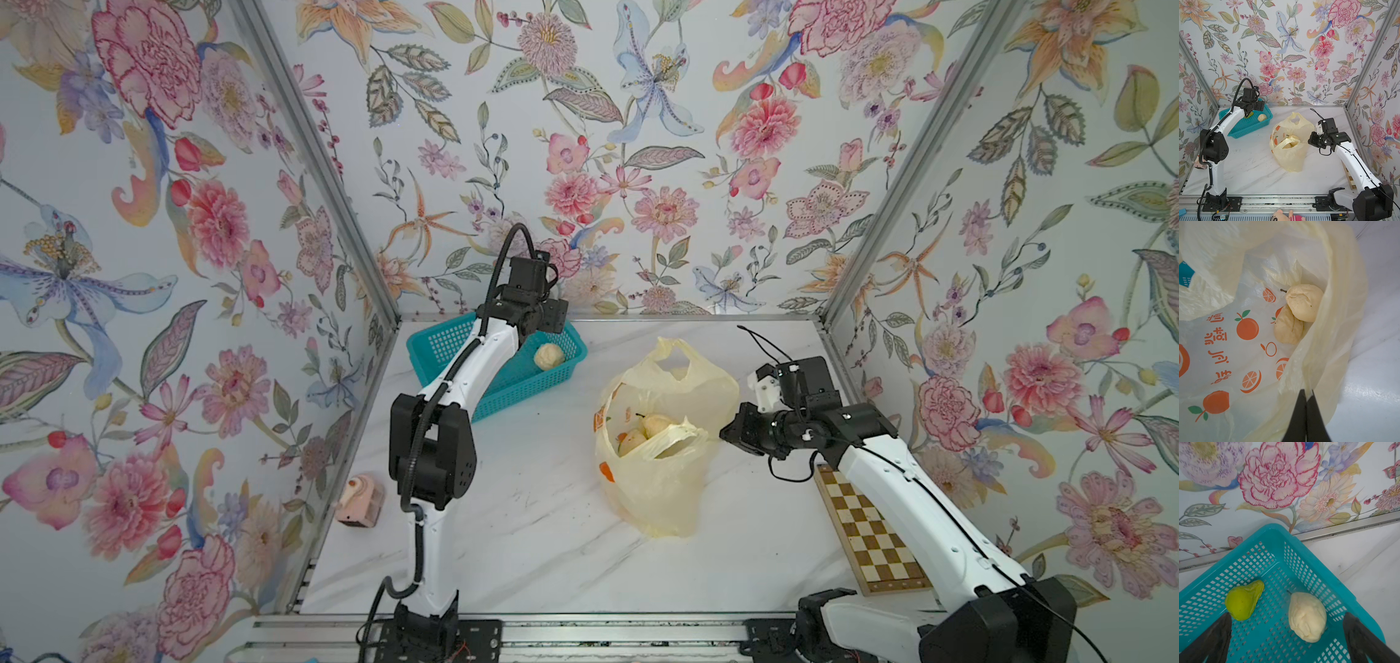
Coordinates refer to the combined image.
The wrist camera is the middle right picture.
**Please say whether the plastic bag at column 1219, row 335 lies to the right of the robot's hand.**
No

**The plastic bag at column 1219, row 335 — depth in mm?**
Roughly 231 millimeters

